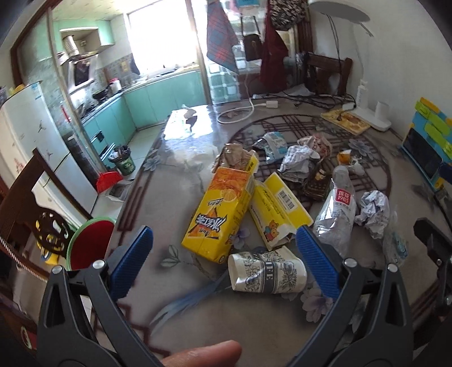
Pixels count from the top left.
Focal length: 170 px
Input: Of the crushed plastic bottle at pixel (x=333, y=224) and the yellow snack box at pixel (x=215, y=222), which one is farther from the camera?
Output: The yellow snack box, by depth.
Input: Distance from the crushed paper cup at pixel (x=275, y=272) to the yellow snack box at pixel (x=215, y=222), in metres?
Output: approx 0.100 m
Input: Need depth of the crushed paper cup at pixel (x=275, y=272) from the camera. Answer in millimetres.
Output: It's roughly 166 mm from the lens.
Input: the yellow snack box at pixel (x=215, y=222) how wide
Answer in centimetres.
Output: It measures about 6.2 cm.
